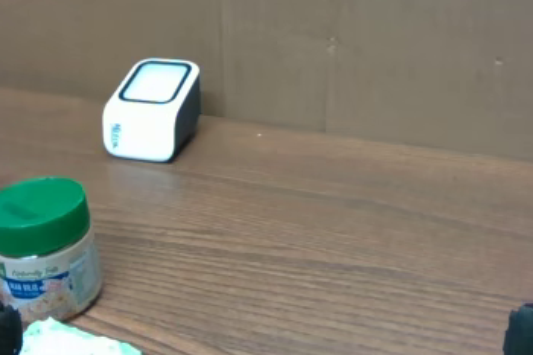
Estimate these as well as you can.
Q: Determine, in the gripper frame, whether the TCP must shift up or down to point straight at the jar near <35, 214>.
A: down
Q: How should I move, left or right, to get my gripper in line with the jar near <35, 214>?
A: left
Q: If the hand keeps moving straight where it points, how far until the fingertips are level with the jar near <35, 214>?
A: 19.9 centimetres
